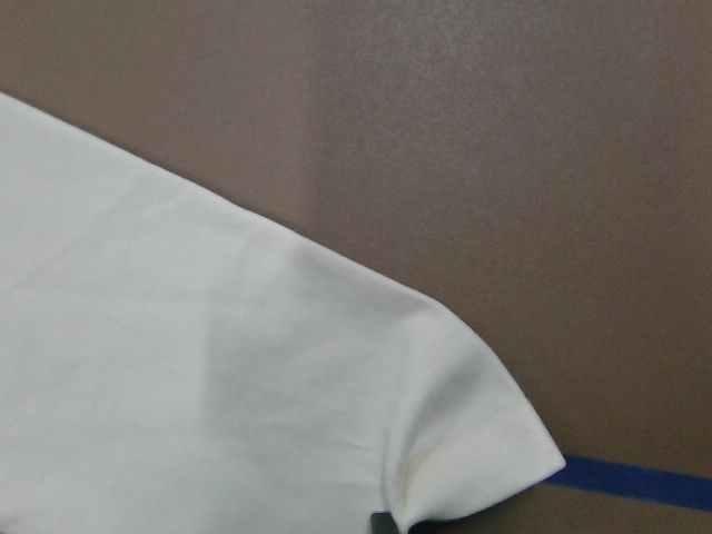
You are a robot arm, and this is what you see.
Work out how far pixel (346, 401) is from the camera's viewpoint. 160 mm.
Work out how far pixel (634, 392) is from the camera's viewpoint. 158 mm.
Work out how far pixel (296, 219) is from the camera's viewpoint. 163 mm.
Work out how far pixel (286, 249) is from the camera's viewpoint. 163 mm.
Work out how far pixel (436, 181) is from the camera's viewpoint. 161 mm.
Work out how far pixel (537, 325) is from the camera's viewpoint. 159 mm.
